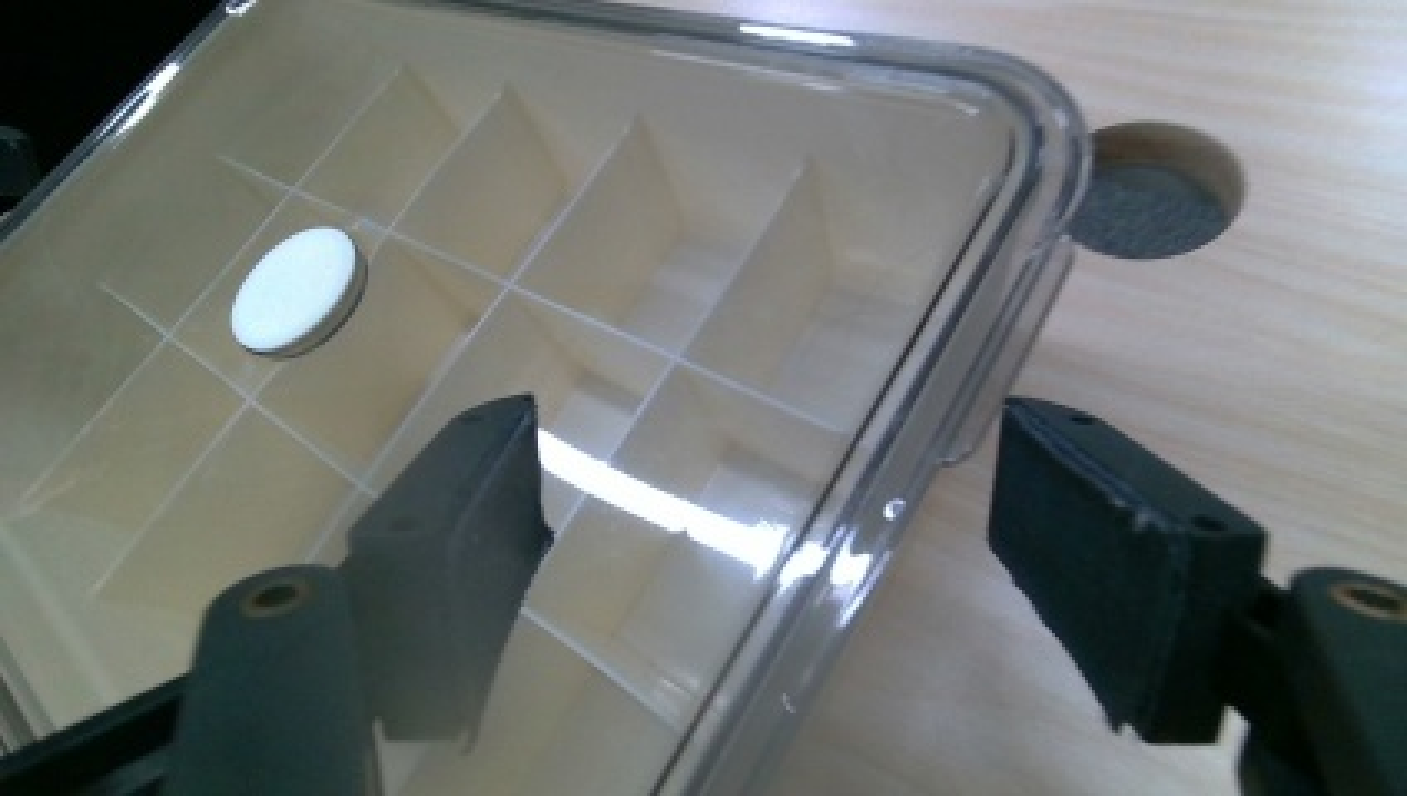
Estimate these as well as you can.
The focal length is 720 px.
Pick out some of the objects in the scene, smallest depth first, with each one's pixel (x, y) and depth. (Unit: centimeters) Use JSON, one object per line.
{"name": "white round disc", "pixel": [306, 286], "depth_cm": 16.5}
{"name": "clear plastic compartment box", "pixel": [754, 286], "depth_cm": 18.3}

